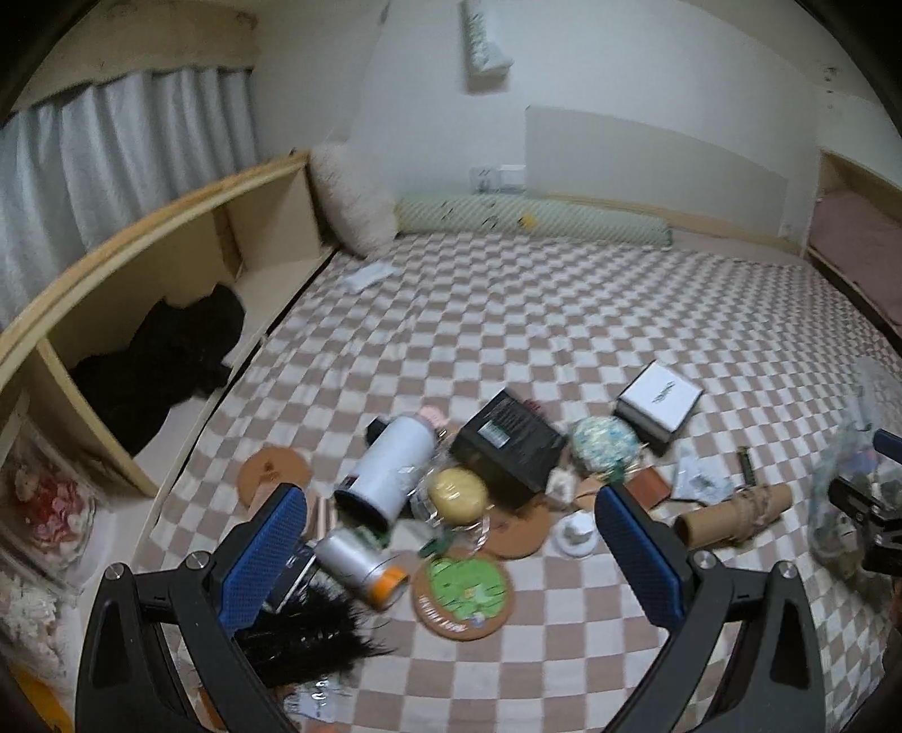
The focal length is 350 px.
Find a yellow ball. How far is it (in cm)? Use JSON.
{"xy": [458, 494], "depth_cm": 32.9}
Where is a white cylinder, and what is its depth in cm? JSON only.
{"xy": [374, 492], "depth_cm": 31.3}
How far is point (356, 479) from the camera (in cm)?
32.2
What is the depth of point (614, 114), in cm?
73.6
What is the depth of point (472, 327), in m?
0.610
